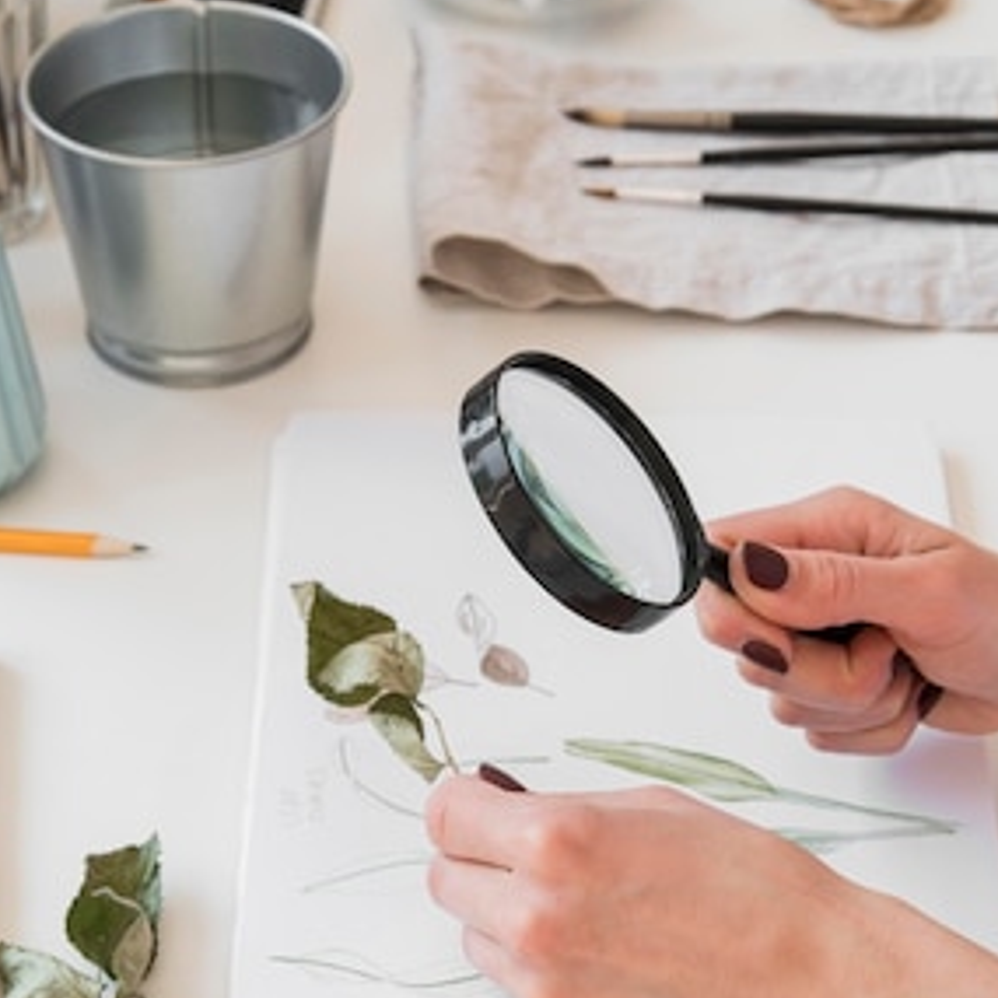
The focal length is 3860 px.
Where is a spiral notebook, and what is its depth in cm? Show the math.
Position in the image: (548, 730)
Opposite edges: (239, 891), (940, 513)
Apparent size = sqrt((940 - 239)^2 + (891 - 513)^2) = 796 px
Real size ≈ 23.6 cm
Depth = focal length * real size / apparent size = 3860 * 23.6 / 796 = 114.4 cm
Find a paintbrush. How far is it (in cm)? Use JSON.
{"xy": [831, 120], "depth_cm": 138.6}
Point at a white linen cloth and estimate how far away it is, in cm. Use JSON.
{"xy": [695, 250], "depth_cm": 134.0}
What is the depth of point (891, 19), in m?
1.467
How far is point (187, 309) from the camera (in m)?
1.277
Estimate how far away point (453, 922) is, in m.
1.095
